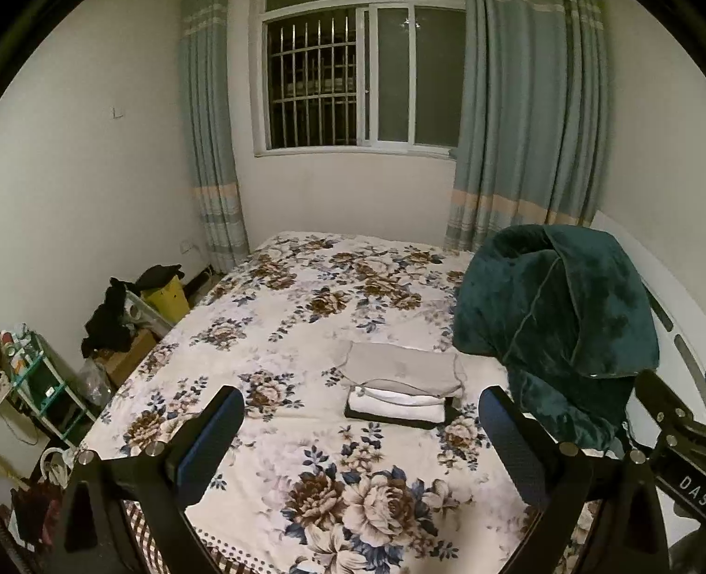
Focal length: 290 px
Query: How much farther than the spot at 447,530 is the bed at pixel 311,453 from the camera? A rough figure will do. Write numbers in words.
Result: seven inches
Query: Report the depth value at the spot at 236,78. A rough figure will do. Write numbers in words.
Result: sixty-two inches
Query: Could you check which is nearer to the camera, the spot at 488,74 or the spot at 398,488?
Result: the spot at 398,488
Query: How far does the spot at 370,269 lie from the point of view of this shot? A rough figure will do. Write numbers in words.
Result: fifty-seven inches
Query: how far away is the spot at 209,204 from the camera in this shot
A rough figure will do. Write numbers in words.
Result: eighty-one inches
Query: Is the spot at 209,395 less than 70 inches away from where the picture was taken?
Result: yes
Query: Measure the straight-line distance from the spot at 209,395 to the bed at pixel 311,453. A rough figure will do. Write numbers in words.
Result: sixteen inches
